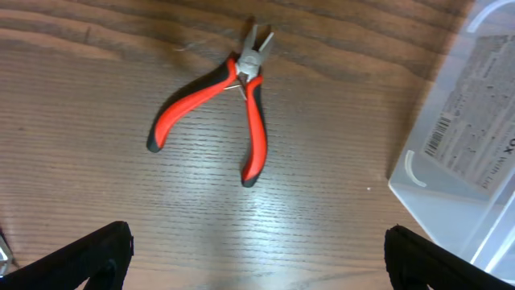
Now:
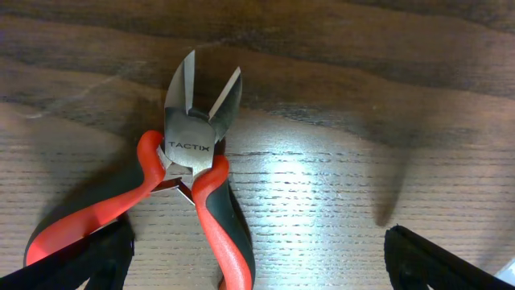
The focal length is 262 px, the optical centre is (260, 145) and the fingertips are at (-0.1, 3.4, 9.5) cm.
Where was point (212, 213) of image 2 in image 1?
[253, 98]
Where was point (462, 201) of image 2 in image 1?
[370, 116]
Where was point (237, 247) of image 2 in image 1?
[261, 125]
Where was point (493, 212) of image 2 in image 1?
[387, 125]
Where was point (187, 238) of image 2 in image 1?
[232, 130]
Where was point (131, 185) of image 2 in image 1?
[220, 80]
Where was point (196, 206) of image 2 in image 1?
[246, 96]
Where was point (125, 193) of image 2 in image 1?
[217, 84]
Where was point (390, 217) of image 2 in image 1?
[335, 124]
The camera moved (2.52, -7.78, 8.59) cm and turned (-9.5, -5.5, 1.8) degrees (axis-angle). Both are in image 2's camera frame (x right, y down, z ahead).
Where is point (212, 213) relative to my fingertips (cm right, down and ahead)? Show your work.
Same point in image 1: (253, 98)
Lens distortion: small
With the camera's turn undone = (253, 98) rotated by (9.5, 5.5, -1.8) degrees = (276, 51)
Parallax in y = 51 - 213 = -162 px
Pixels from centre = 51 - 145 = -94 px
Depth = (focal length * move down - pixels from centre * move ahead) / parallax = (262 * (-7.78) - (-94) * 8.59) / (-162) = (-2038.36 - (-807.46)) / (-162) = -1230.9 / (-162) = 7.6 cm
Right of the camera = (x - centre x) * depth / focal length = (212 - 260) * 7.6 / 262 = -1.4 cm
Down from the camera = (y - centre y) * depth / focal length = (213 - 145) * 7.6 / 262 = 2.0 cm
From the fingertips = (right, down, depth) - fingertips = (-1.4, 2.0, 7.6) - (-0.1, 3.4, 9.5) = (-1.3, -1.4, -1.9) cm
Would the fingertips close on that exact spot? no
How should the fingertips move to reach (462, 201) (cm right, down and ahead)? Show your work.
Same point in image 1: (370, 116)
Lens distortion: small
With the camera's turn undone = (370, 116) rotated by (9.5, 5.5, -1.8) degrees = (404, 64)
Parallax in y = 64 - 201 = -137 px
Pixels from centre = 64 - 145 = -81 px
Depth = (focal length * move down - pixels from centre * move ahead) / parallax = (262 * (-7.78) - (-81) * 8.59) / (-137) = (-2038.36 - (-695.79)) / (-137) = -1342.57 / (-137) = 9.8 cm
Right of the camera = (x - centre x) * depth / focal length = (462 - 260) * 9.8 / 262 = 7.6 cm
Down from the camera = (y - centre y) * depth / focal length = (201 - 145) * 9.8 / 262 = 2.1 cm
From the fingertips = (right, down, depth) - fingertips = (7.6, 2.1, 9.8) - (-0.1, 3.4, 9.5) = (7.7, -1.3, 0.3) cm
Would the fingertips close on that exact spot? no
